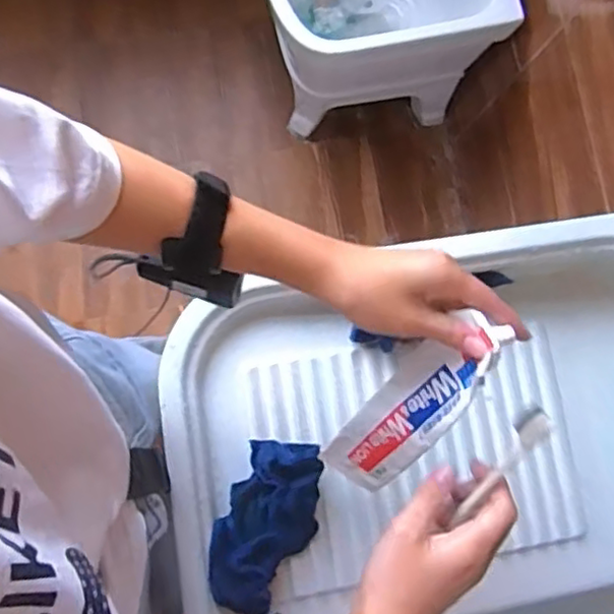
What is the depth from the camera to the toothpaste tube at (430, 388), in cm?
47.0
